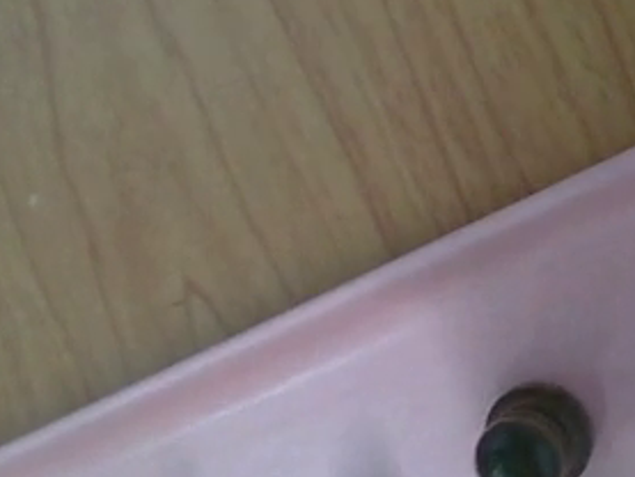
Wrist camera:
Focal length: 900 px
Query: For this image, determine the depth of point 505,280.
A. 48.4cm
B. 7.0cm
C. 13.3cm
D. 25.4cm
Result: C
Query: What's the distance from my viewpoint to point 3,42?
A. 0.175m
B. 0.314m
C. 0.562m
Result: A
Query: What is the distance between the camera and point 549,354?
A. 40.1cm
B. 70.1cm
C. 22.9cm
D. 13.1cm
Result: D
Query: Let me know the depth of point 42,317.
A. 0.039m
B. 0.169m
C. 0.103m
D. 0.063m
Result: B
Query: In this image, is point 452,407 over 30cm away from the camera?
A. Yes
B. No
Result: B
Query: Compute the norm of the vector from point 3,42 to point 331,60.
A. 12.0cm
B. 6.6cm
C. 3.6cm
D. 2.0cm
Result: B
